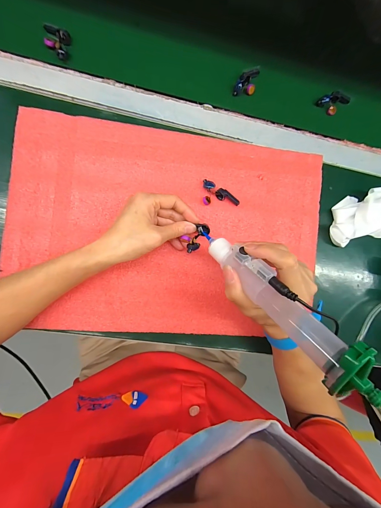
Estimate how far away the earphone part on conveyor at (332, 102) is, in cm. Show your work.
Opposite edges: (326, 114), (348, 96)
True span: about 4.4 cm
Span in the image = sqrt((348 - 326)^2 + (114 - 96)^2) = 28 px
Focal length: about 240 px
Distance = focal length * true span / span in the image = 240 * 4.4 / 28 = 37.7 cm
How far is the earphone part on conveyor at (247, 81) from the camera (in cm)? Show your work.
Opposite edges: (255, 67), (248, 96)
True span: about 4.3 cm
Span in the image = sqrt((255 - 248)^2 + (96 - 67)^2) = 30 px
Distance = focal length * true span / span in the image = 240 * 4.3 / 30 = 34.4 cm
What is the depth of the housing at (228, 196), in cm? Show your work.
Opposite edges: (214, 193), (239, 201)
True span: about 3.5 cm
Span in the image = sqrt((239 - 214)^2 + (201 - 193)^2) = 26 px
Distance = focal length * true span / span in the image = 240 * 3.5 / 26 = 32.3 cm
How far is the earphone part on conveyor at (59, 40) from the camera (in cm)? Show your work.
Opposite edges: (43, 23), (67, 60)
True span: about 5.5 cm
Span in the image = sqrt((67 - 43)^2 + (60 - 23)^2) = 44 px
Distance = focal length * true span / span in the image = 240 * 5.5 / 44 = 30.0 cm
